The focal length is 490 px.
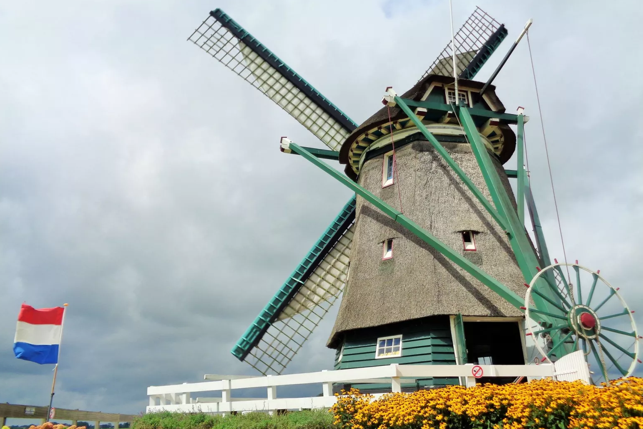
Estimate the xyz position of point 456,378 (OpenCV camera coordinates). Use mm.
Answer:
(3045, 3683, 11151)

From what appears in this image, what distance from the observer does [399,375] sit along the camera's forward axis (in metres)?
8.08

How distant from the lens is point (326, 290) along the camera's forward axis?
17916mm

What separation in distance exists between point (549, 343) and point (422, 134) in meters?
6.47

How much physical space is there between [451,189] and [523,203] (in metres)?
1.83

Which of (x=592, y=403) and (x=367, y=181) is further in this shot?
(x=367, y=181)

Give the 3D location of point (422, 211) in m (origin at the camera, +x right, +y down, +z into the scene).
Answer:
(2.66, -0.08, 12.99)

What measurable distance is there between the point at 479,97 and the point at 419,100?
212 centimetres

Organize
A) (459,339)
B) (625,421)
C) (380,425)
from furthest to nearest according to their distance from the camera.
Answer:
(459,339) → (380,425) → (625,421)

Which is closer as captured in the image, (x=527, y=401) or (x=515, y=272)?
(x=527, y=401)

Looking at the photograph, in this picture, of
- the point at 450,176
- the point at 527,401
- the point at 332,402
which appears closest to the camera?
the point at 527,401

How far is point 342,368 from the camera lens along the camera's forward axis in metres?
12.3

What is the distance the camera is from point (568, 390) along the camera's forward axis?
5.95m

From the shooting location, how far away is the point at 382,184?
1454cm

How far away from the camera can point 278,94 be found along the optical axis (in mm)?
20032

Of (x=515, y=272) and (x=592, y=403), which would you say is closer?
(x=592, y=403)

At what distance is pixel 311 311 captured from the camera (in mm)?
17731

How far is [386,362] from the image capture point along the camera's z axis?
1137 cm

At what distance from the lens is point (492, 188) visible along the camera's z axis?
11.8 meters

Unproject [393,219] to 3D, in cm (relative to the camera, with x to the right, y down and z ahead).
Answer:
(194, 14, 1333)

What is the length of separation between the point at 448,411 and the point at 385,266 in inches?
241

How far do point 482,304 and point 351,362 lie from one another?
11.4 feet

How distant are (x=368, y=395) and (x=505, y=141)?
34.0ft
